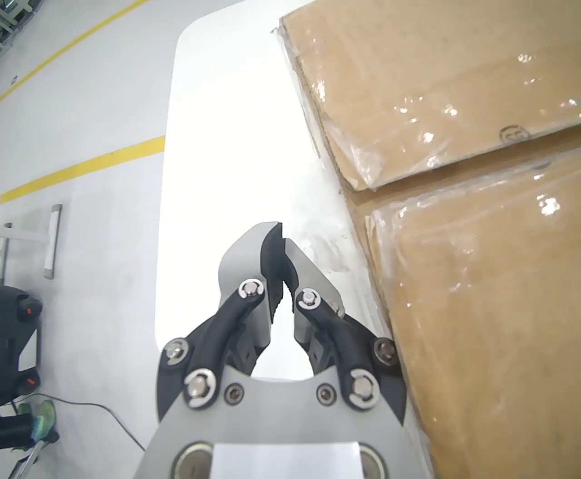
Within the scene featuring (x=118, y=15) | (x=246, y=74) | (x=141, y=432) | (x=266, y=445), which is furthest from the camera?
(x=118, y=15)

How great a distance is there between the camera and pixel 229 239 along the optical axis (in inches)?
11.17

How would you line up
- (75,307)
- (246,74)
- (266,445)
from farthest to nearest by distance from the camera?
(75,307) → (246,74) → (266,445)

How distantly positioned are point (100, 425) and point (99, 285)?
0.719 meters

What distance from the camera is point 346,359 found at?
2.62 inches

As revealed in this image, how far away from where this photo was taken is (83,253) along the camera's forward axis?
1205 millimetres

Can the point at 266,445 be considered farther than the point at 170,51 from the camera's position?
No

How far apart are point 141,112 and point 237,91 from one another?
1337 millimetres

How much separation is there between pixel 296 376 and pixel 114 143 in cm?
165.8

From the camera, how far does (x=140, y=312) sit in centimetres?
103.8

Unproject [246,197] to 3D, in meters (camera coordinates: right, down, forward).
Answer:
(-0.047, -0.058, 0.287)

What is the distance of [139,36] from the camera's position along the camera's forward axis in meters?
1.414

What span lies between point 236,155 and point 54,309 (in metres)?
1.683

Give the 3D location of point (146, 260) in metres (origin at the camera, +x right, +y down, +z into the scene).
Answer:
(-0.680, 0.092, 1.072)

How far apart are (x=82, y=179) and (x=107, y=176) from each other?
24.3 cm

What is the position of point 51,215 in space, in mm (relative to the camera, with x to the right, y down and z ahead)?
(-1502, -172, 1310)

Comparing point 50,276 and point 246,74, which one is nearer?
point 246,74

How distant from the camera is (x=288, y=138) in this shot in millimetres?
284

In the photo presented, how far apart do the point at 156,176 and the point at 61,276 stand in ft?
2.869

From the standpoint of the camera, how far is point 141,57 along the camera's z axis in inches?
53.38

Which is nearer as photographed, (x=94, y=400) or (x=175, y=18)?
(x=94, y=400)

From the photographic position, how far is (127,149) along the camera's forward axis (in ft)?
4.045

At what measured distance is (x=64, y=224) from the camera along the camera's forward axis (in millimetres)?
1294
